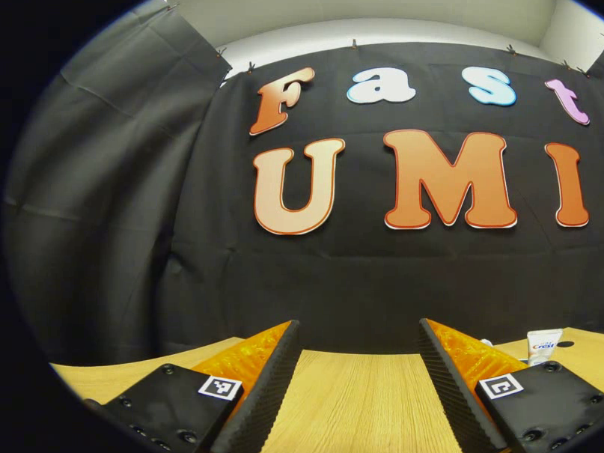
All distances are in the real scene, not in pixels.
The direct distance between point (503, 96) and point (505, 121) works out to 100 mm.
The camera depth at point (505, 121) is 334 mm.
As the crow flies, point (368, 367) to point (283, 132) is 602 mm.
